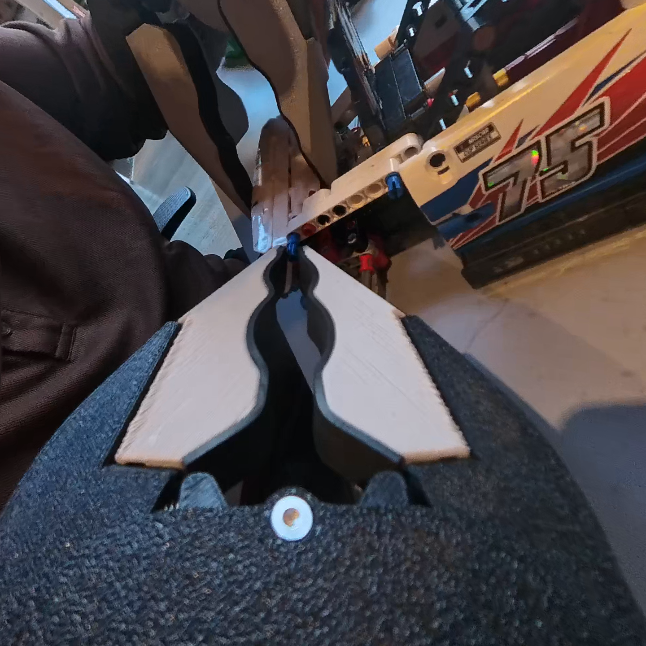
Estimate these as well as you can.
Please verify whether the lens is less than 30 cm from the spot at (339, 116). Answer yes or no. yes
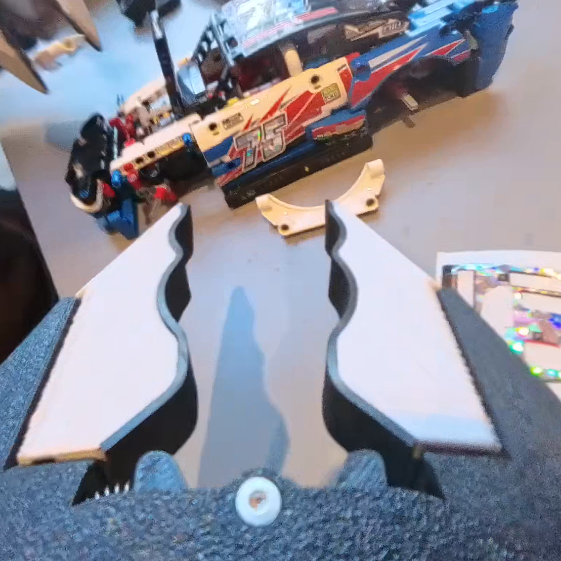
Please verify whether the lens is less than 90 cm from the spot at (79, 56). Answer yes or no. yes
